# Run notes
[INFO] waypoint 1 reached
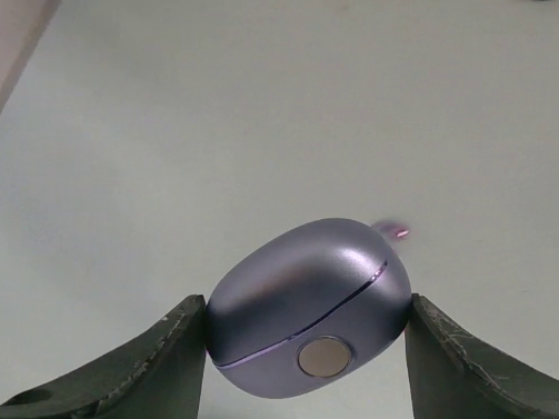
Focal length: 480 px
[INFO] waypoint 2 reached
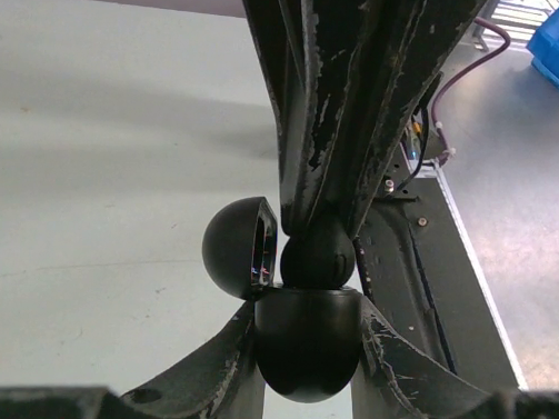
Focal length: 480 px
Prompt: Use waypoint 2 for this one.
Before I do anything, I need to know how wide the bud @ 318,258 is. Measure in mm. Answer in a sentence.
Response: In reality, the bud @ 318,258 is 17 mm wide.

